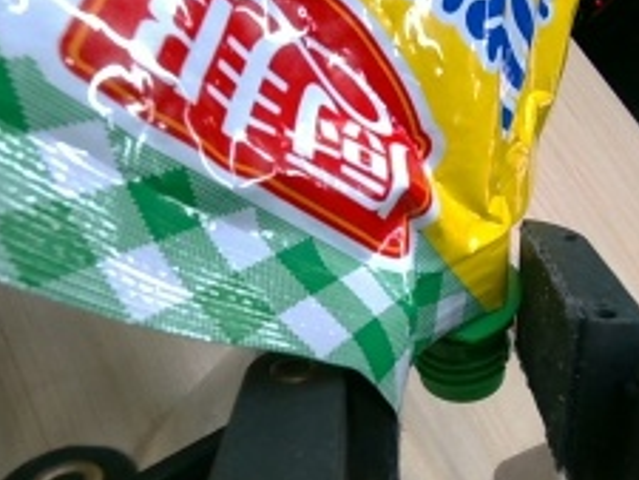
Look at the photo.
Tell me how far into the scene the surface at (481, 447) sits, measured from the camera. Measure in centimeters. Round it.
Estimated at 23 centimeters.
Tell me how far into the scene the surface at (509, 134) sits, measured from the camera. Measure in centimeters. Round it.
Estimated at 8 centimeters.
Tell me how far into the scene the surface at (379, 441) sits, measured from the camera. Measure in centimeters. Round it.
Estimated at 7 centimeters.
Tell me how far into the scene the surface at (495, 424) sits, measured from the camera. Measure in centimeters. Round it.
Estimated at 24 centimeters.
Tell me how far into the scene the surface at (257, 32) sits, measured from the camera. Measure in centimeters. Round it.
Estimated at 6 centimeters.
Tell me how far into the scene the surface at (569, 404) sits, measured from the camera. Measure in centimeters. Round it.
Estimated at 8 centimeters.
